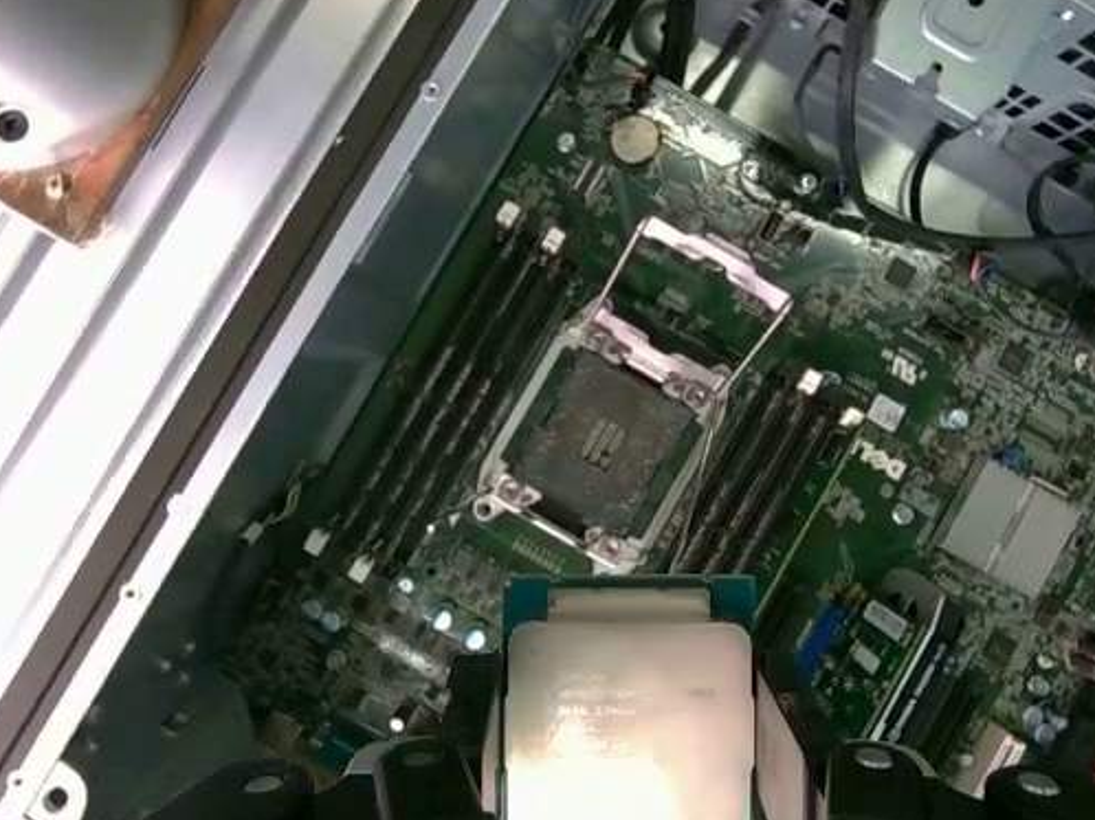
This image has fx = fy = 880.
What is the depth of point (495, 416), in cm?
35.2
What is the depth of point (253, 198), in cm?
37.9
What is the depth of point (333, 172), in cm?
20.6
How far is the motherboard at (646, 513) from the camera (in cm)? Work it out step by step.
Real size ≈ 30.7 cm
Edges: (386, 368), (1056, 742)
Apparent size = √((1056 - 386)² + (742 - 368)²) = 767 px
Distance = focal length · real size / apparent size = 880 · 30.7 / 767 = 35.2 cm
